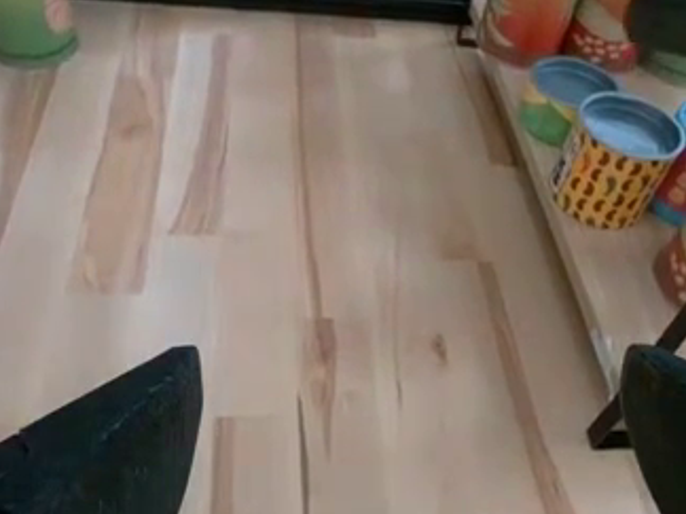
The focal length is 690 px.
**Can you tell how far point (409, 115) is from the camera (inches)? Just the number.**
21.8

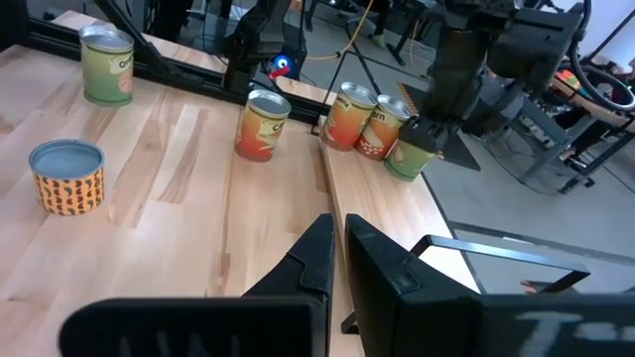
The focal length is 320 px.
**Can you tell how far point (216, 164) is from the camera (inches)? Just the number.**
19.7

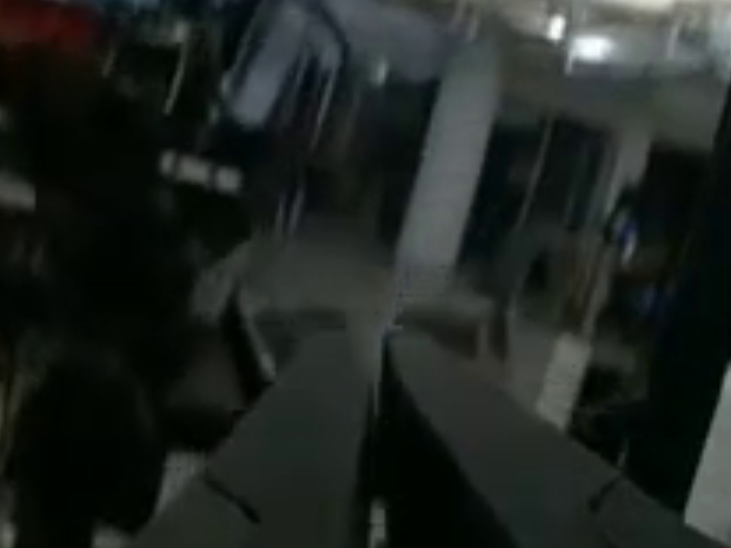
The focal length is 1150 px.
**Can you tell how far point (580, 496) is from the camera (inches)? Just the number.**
2.9

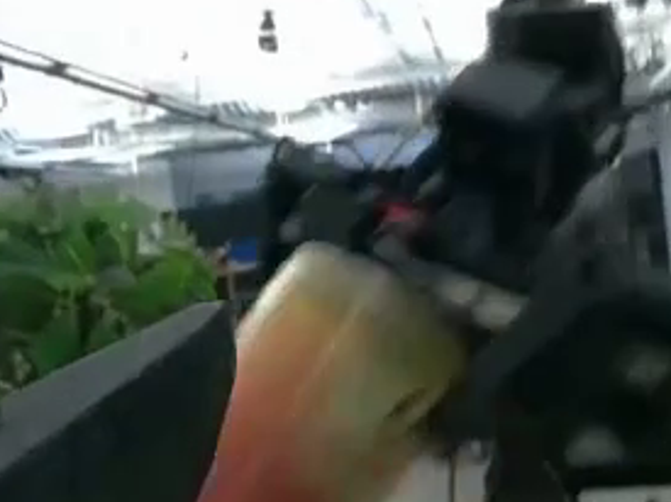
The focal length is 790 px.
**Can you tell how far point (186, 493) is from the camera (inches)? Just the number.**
3.8

